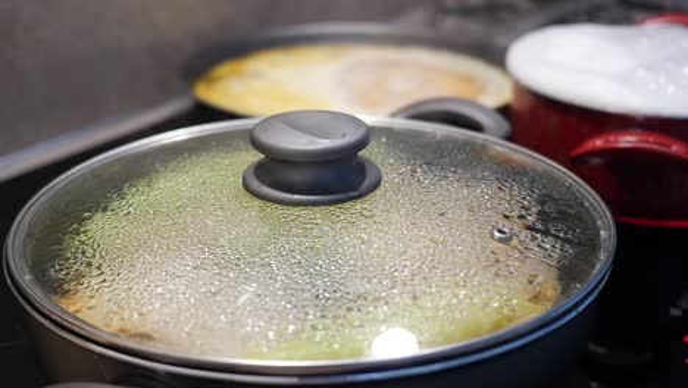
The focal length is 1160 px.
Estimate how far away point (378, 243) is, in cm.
52.2
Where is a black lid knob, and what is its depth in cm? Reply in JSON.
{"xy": [310, 159], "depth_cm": 52.6}
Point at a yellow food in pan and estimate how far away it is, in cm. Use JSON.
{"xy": [347, 80], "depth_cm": 91.1}
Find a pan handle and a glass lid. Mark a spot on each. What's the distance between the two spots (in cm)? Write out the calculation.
Pan handle: pixel (457, 115), depth ≈ 69.0 cm
Glass lid: pixel (307, 257), depth ≈ 51.0 cm
Gap across the image ≈ 11.2 cm
Depth gap = 69.0 - 51.0 = 18.0 cm
Straight-line distance = √(gap across the image² + depth gap²) = √(11.2² + 18.0²) = 21.2 cm
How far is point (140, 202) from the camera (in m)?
0.56
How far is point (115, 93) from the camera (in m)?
0.88
